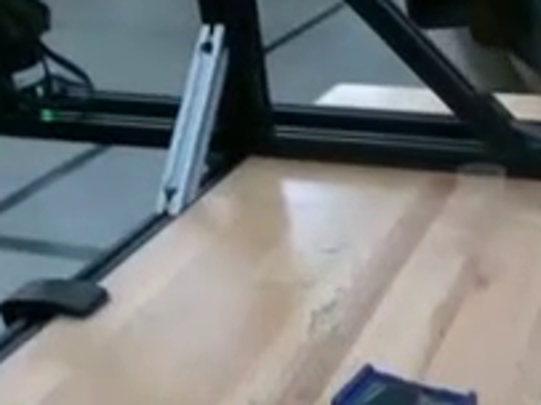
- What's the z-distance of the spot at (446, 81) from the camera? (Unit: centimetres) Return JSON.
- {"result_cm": 62.4}
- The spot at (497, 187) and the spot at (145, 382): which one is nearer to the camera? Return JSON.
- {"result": "spot at (145, 382)"}
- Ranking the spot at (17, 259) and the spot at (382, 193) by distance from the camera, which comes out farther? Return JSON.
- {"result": "spot at (17, 259)"}
